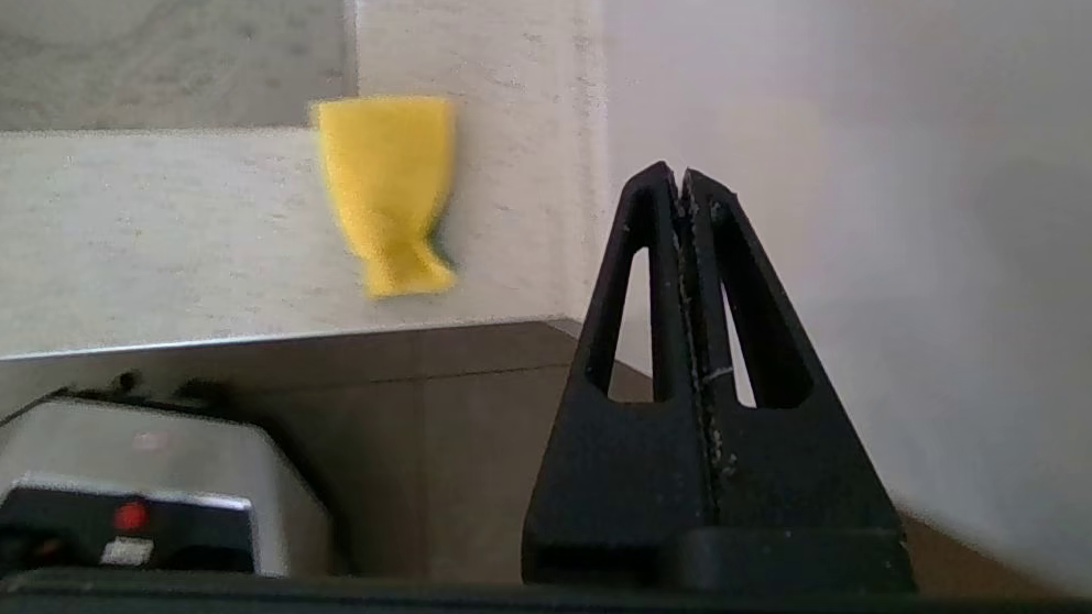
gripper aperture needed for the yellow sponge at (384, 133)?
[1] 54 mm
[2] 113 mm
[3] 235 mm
1

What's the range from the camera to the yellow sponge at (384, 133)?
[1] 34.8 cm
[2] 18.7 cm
1

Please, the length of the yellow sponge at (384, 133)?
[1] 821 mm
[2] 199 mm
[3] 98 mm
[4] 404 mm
3

